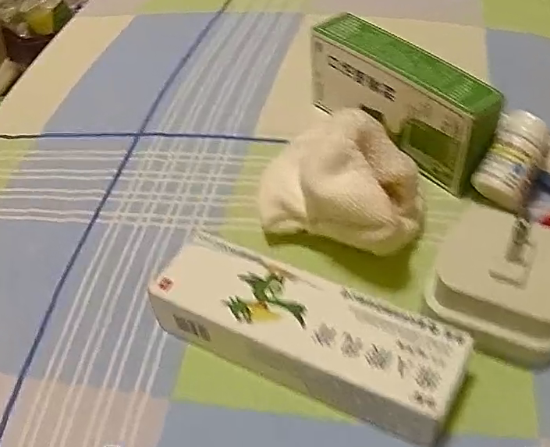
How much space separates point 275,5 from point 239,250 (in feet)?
1.004

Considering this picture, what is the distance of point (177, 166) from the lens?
332mm

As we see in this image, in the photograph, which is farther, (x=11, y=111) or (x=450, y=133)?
(x=11, y=111)

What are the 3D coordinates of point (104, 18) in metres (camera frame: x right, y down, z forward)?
(-0.154, -0.187, 0.487)

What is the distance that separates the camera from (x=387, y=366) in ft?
0.654

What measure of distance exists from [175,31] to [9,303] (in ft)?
0.889

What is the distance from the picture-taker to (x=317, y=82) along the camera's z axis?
1.135ft

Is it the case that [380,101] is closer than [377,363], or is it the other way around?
[377,363]

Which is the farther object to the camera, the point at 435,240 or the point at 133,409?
the point at 435,240

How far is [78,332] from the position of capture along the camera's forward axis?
0.831ft

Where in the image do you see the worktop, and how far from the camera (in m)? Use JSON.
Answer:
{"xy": [89, 252], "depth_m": 0.289}

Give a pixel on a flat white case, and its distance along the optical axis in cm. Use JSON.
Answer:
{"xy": [503, 277], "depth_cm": 22.1}

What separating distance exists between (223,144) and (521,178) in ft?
0.555

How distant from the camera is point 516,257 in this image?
22.6cm

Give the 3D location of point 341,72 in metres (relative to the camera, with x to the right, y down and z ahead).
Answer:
(0.036, -0.087, 0.323)

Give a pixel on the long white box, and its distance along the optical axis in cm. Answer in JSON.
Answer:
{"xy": [310, 342], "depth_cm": 20.9}

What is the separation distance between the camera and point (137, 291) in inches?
10.60

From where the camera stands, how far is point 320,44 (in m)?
0.324

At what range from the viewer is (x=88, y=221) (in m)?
0.306

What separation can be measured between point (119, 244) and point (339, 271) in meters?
0.112
